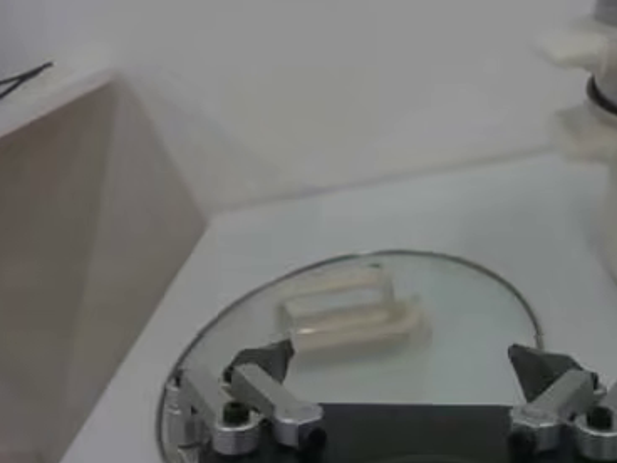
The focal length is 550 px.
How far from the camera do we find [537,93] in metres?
0.612

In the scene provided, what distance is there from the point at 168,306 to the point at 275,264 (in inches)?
4.35

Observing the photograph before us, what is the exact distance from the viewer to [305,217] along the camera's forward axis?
654 mm

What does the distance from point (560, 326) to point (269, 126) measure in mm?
431

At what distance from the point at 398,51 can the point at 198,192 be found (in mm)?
314

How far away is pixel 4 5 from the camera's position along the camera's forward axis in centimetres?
67.8

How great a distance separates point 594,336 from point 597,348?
1.2 cm

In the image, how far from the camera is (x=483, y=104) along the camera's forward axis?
24.76 inches

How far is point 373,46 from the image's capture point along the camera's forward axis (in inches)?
24.46

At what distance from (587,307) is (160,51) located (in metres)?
0.543

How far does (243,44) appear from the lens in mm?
647

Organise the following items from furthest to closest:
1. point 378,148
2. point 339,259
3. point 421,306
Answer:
point 378,148 → point 339,259 → point 421,306

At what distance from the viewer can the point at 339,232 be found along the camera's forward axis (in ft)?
1.971

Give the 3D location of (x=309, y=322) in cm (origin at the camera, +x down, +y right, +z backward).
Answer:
(6.5, 0.2, -40.1)

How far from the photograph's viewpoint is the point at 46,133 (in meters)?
0.737

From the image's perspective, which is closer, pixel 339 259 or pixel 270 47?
pixel 339 259

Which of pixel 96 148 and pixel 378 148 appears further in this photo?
pixel 96 148

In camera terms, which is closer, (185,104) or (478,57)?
(478,57)

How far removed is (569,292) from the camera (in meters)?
0.408

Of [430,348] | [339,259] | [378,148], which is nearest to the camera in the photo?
[430,348]

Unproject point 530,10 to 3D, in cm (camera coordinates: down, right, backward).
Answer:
(-24.3, 24.4, -57.4)

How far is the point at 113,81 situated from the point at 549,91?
520 millimetres

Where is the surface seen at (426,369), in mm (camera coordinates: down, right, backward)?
(96, 83, -378)
